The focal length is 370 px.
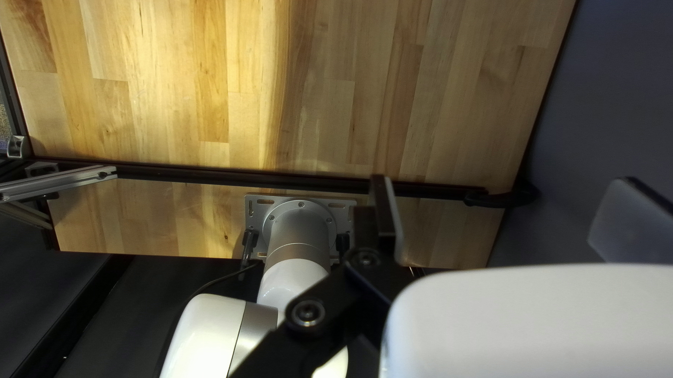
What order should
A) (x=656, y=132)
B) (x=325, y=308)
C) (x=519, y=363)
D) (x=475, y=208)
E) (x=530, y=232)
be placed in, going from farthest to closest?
1. (x=475, y=208)
2. (x=530, y=232)
3. (x=656, y=132)
4. (x=325, y=308)
5. (x=519, y=363)

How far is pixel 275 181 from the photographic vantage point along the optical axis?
59.0 cm

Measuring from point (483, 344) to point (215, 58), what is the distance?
21.37 inches

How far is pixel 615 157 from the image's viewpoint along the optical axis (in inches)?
17.80

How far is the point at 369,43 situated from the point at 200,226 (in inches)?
15.87

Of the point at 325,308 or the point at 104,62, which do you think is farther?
the point at 104,62

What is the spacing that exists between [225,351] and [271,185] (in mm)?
293

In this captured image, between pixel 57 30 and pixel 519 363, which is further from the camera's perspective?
pixel 57 30

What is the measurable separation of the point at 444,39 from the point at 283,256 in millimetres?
380

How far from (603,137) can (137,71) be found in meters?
0.63

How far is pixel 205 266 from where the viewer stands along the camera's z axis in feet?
3.33

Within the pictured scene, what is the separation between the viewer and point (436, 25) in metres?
0.52

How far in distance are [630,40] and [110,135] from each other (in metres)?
0.71

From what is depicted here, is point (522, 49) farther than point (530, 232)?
No

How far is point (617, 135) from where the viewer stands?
45.2 centimetres

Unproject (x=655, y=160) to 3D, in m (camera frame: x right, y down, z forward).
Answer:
(0.347, -0.036, 0.402)

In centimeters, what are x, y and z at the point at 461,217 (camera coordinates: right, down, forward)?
(22.4, 4.3, 66.0)

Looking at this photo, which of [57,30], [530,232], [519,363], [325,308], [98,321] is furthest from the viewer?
[98,321]

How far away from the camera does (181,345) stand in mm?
340

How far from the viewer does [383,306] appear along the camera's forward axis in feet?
0.29

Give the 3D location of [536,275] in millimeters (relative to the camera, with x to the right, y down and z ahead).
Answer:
(41, 17, 76)

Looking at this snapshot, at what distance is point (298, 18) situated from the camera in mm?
507

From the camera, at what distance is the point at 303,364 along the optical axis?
85 millimetres
